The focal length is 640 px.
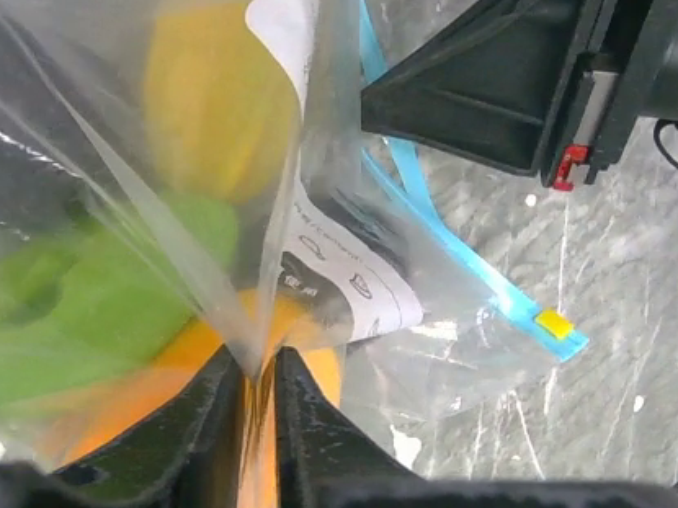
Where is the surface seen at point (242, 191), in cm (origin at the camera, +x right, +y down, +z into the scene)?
(-3.9, -2.5, 25.4)

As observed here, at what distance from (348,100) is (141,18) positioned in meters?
0.092

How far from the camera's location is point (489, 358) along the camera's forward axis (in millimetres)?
329

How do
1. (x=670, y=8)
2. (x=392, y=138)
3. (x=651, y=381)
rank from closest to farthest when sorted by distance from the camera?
(x=670, y=8), (x=392, y=138), (x=651, y=381)

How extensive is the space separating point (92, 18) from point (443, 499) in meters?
0.240

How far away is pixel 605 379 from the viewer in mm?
391

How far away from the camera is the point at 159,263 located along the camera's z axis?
0.228 metres

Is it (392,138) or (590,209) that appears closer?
(392,138)

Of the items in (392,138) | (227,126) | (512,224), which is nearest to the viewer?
(227,126)

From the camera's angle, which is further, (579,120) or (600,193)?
(600,193)

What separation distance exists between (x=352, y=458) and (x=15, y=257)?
0.593 feet

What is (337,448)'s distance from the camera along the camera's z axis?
8.5 cm

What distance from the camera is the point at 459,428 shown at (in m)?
0.336

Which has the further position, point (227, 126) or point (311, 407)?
point (227, 126)

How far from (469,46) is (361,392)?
6.21 inches

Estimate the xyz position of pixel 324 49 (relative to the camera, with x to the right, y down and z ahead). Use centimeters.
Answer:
(-0.7, -8.6, 27.3)

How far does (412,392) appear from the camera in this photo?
31.5 cm

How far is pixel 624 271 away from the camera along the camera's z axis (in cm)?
39.3

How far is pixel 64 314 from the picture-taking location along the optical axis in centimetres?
21.7

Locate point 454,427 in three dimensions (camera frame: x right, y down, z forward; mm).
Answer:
(60, 90, 334)

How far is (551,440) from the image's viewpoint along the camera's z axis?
1.220ft

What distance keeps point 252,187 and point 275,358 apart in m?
0.133

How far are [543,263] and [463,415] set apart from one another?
9.4 cm
